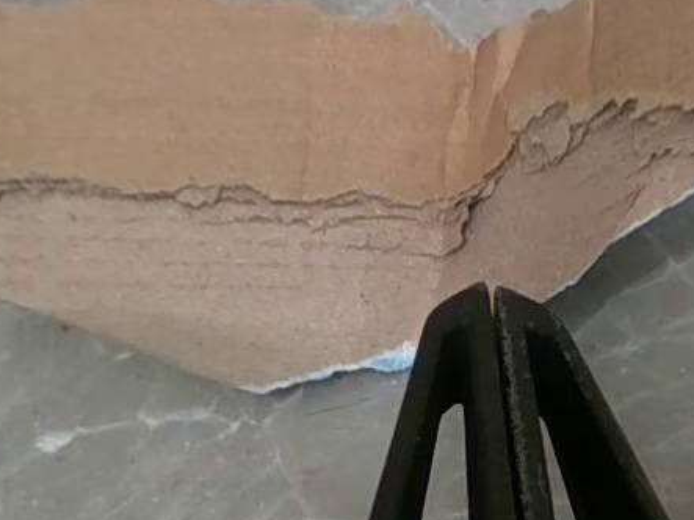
Straight-line distance, the spot at column 75, row 16 to the cardboard scrap at column 340, row 179: 5.3 cm.
The photo places the cardboard scrap at column 340, row 179 at a depth of 17.5 cm.
In this image, the spot at column 480, row 171 is behind the spot at column 633, row 18 by roughly 2.3 cm.
From the look of it, the spot at column 14, row 285 is 18.5 cm from the camera.
